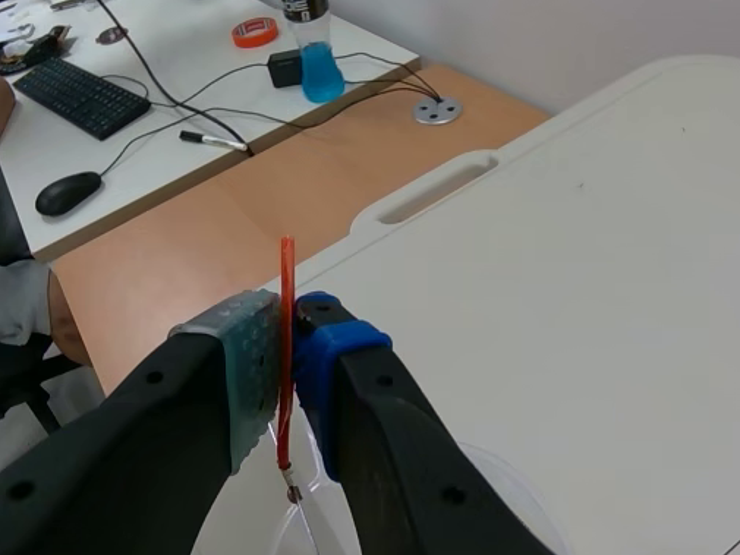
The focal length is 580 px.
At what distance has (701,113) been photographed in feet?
1.436

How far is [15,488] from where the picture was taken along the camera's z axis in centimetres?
6.1

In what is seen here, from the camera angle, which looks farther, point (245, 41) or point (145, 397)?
point (245, 41)

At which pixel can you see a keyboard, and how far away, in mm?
(87, 95), 1056 mm

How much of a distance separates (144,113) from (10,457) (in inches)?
37.89

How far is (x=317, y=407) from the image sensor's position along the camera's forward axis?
10.7 centimetres

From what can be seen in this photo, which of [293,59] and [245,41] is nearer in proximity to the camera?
[293,59]

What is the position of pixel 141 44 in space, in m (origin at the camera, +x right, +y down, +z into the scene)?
(-0.491, -0.500, 1.220)

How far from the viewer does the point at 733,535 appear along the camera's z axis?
0.245 m

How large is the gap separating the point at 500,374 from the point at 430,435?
0.248 metres

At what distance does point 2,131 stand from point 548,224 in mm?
1085

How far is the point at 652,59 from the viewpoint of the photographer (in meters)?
0.669

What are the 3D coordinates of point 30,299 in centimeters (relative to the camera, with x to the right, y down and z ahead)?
(-60.8, 3.9, 98.9)

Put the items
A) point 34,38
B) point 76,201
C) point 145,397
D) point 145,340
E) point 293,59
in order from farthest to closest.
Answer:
point 34,38
point 293,59
point 76,201
point 145,340
point 145,397

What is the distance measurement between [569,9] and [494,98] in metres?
0.183

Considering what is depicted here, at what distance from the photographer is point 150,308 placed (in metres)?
0.697

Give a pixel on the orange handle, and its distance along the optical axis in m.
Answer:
(286, 337), 0.124 m

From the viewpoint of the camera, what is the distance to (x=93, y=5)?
144.2cm

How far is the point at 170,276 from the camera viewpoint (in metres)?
0.729
